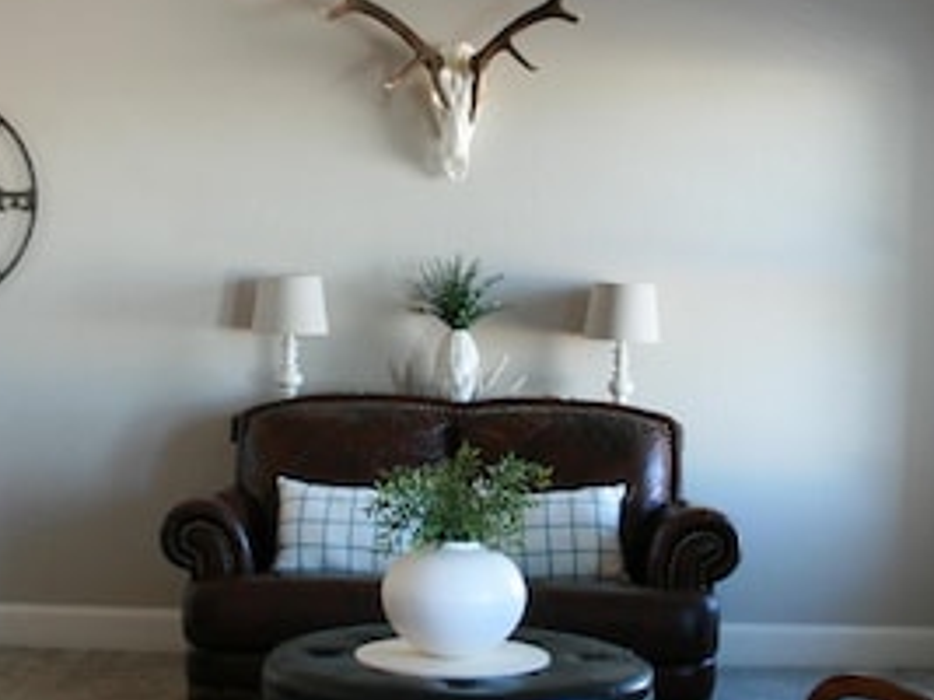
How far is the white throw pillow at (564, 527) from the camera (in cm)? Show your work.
Edges: (517, 546), (622, 546)
True size ~ 32.8 cm
Size in pixels = 622 - 517 = 105 px
Focal length ~ 1660 px
Distance = focal length * true size / size in pixels = 1660 * 32.8 / 105 = 518.6 cm
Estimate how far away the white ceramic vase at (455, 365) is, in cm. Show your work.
Edges: (458, 328), (458, 402)
True size ~ 25.1 cm
Size in pixels = 402 - 328 = 74 px
Distance = focal length * true size / size in pixels = 1660 * 25.1 / 74 = 563.1 cm
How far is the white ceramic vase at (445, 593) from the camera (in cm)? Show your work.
Edges: (380, 600), (527, 600)
True size ~ 33.8 cm
Size in pixels = 527 - 380 = 147 px
Distance = focal length * true size / size in pixels = 1660 * 33.8 / 147 = 381.7 cm
